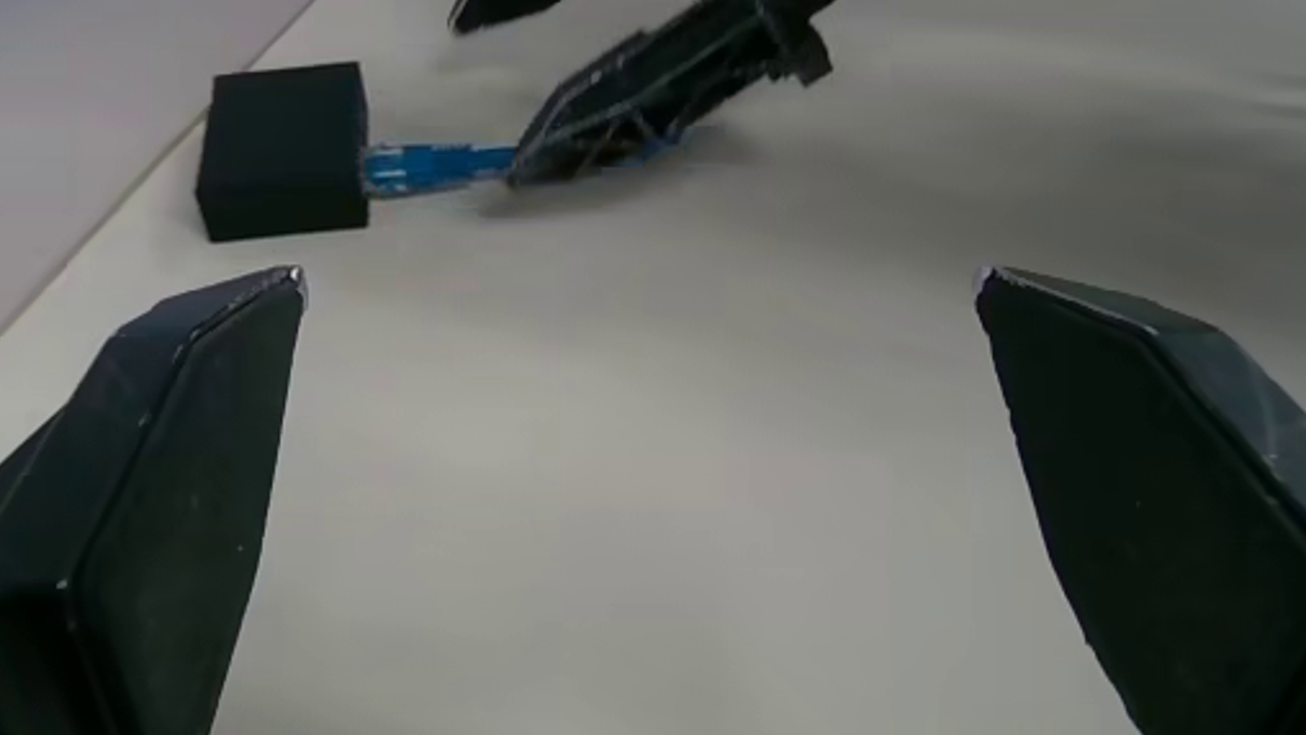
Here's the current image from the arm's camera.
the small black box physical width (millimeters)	44
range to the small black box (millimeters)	264
